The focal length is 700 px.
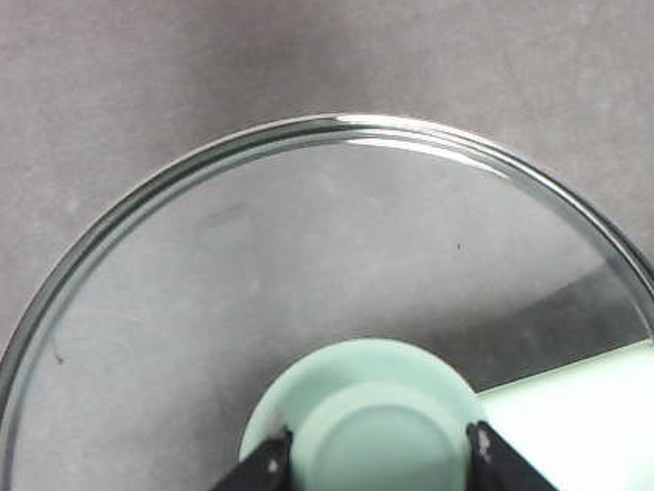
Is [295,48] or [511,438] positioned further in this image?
[295,48]

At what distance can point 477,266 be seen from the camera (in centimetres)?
40.7

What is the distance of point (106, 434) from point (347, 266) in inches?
6.24

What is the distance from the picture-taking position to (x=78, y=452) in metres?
0.38

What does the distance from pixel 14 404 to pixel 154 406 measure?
0.25 meters

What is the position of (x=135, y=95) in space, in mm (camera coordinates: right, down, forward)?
(-113, -89, 437)

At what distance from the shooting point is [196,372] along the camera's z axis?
392 mm

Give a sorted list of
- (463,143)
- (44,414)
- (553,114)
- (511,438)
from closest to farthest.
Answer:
(463,143) < (511,438) < (44,414) < (553,114)

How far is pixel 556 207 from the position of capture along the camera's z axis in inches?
6.43

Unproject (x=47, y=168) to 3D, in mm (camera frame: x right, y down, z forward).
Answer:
(-160, -44, 424)

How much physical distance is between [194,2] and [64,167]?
130 mm

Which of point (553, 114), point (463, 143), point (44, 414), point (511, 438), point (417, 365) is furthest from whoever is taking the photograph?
point (553, 114)

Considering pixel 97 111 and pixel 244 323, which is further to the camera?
pixel 97 111

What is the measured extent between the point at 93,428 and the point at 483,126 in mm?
282

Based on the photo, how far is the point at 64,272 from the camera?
154mm

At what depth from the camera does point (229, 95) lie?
0.44 meters

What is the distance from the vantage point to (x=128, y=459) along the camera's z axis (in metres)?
0.38

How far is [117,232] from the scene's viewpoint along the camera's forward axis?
0.517 ft

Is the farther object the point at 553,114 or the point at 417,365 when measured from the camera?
the point at 553,114

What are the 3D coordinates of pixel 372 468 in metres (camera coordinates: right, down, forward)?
(0.007, 0.034, 0.106)

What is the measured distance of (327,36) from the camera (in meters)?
0.45

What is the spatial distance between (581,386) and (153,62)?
0.31m

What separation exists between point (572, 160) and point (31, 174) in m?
0.32
